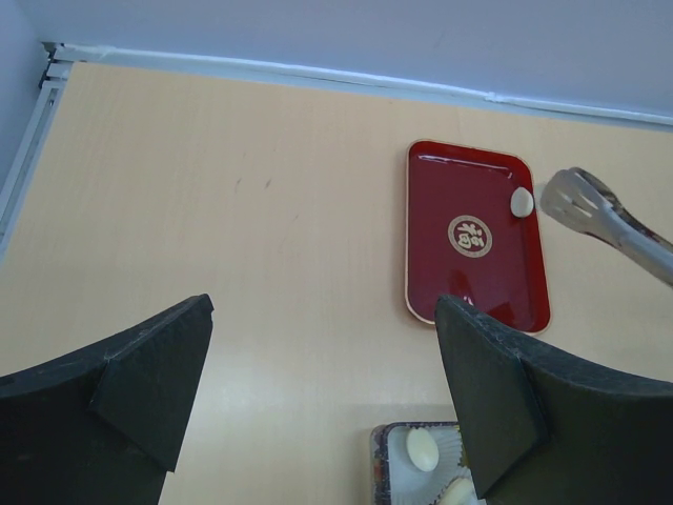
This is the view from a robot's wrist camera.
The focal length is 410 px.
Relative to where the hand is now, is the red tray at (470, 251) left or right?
Looks like right.
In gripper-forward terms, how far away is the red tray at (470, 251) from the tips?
Something like 228 mm.
